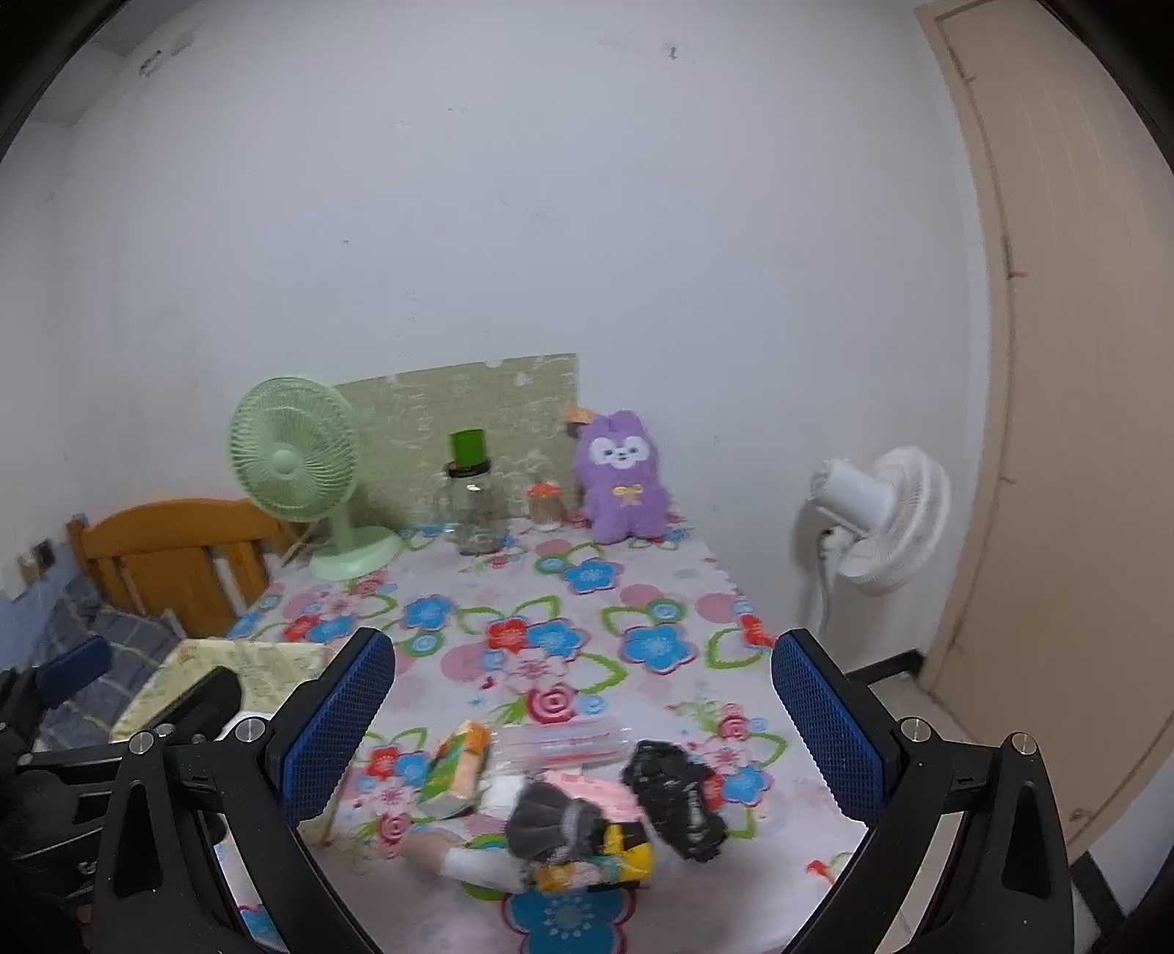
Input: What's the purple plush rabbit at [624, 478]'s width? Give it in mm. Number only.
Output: 133
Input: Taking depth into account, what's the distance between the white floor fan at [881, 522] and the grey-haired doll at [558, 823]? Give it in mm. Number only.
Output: 725
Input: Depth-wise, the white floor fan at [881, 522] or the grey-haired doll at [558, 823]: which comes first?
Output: grey-haired doll
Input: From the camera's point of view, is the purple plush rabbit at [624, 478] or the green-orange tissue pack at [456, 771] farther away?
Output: purple plush rabbit
